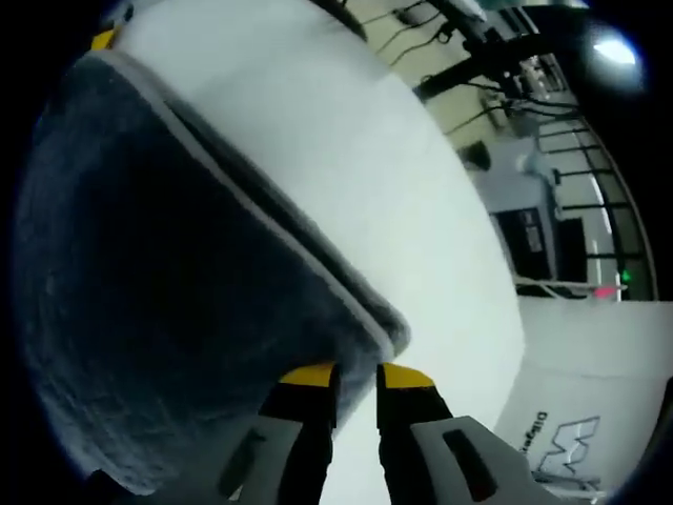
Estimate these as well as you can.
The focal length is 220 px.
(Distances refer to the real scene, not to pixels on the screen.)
As the crow flies, the spot at (405, 195) to the spot at (368, 230) is 55 mm.
A string stretched from the spot at (270, 136) to the white table at (348, 158) would measure 59 mm.
The photo places the white table at (348, 158) at a depth of 151 mm.
